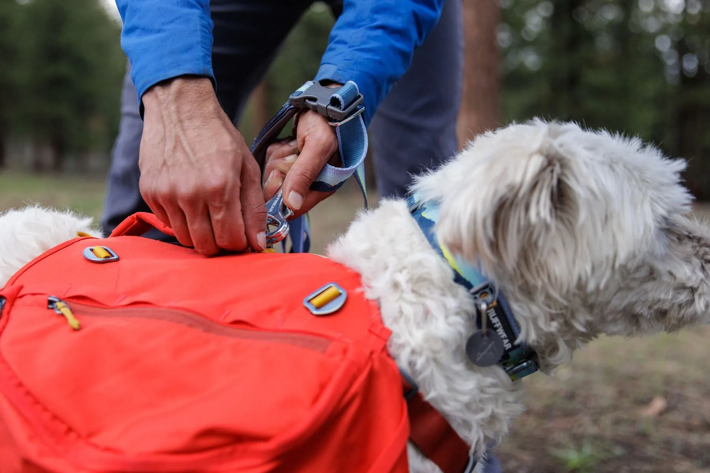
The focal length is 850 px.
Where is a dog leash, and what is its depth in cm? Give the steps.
Position in the image: (329, 176)
Opposite edges: (283, 249), (348, 81)
Size in pixels = sqrt((348 - 283)**2 + (249 - 81)**2) = 180 px
Real size ~ 19.0 cm
Distance from the camera = focal length * real size / size in pixels = 850 * 19.0 / 180 = 89.7 cm
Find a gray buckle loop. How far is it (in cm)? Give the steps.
Position in the image: (324, 102)
Opposite edges: (291, 95), (358, 110)
Size in pixels = sqrt((358 - 291)**2 + (110 - 95)**2) = 69 px
Real size ~ 7.1 cm
Distance from the camera = focal length * real size / size in pixels = 850 * 7.1 / 69 = 87.5 cm
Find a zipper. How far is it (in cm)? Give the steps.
Position in the image: (184, 321)
Opposite edges: (47, 304), (329, 342)
Size in pixels = sqrt((329 - 47)**2 + (342 - 304)**2) = 285 px
Real size ~ 23.7 cm
Distance from the camera = focal length * real size / size in pixels = 850 * 23.7 / 285 = 70.7 cm
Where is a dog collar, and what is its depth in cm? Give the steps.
Position in the image: (485, 305)
Opposite edges: (414, 195), (523, 377)
Size in pixels = sqrt((523 - 414)**2 + (377 - 195)**2) = 212 px
Real size ~ 18.7 cm
Distance from the camera = focal length * real size / size in pixels = 850 * 18.7 / 212 = 75.0 cm
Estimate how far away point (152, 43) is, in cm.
82.8
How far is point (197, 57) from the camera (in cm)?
82.2
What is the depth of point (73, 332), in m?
0.694
